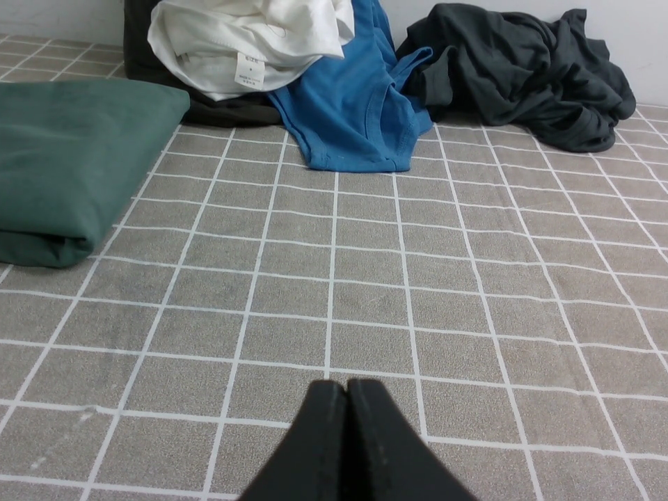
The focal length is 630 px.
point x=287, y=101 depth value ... 22.6 in
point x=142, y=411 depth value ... 11.7 in
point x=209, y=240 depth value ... 16.5 in
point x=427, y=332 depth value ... 14.4 in
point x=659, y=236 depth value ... 19.3 in
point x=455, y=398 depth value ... 12.8 in
